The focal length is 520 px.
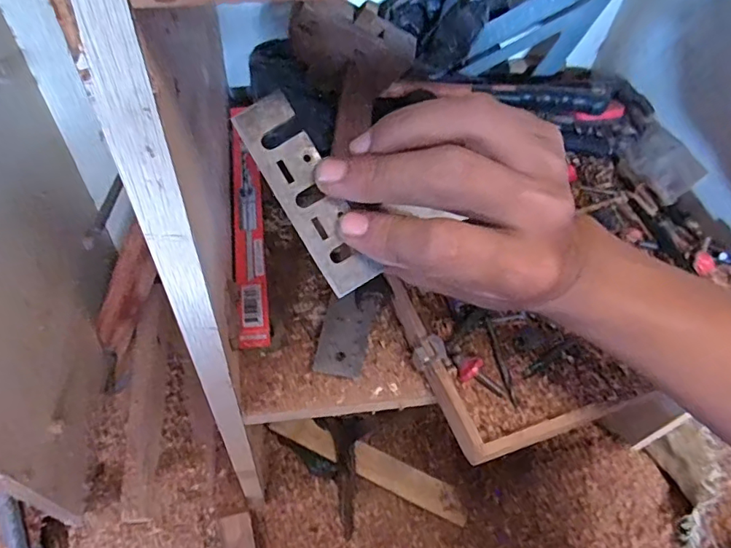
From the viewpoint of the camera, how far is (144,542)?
0.532m

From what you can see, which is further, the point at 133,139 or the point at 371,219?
the point at 371,219

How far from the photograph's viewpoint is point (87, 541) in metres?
0.534

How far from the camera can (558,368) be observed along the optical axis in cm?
38.3

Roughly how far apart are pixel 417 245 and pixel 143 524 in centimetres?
51.4

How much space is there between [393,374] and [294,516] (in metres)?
0.320

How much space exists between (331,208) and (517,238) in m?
0.069

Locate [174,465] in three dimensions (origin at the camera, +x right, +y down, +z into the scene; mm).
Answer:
(-215, 215, 567)

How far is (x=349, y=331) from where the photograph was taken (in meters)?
0.395

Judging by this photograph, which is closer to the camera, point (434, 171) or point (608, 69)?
point (434, 171)

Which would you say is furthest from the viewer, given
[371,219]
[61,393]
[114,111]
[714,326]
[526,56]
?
[526,56]

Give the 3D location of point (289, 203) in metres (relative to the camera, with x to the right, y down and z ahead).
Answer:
(-0.029, -0.027, 0.197)

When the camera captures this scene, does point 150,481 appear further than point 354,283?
Yes

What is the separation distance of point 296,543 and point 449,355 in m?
0.361

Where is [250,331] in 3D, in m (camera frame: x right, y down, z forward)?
(-0.081, 0.040, 0.355)

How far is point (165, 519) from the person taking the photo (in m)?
0.536

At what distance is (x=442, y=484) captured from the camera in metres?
0.647

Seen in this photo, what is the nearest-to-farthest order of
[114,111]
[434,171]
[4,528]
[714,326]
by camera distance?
[114,111], [434,171], [714,326], [4,528]

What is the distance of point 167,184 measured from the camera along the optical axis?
176 mm

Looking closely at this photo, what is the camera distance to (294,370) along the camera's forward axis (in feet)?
1.256

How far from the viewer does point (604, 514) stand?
0.571m

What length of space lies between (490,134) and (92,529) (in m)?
0.586

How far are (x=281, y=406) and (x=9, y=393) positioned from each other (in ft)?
0.781
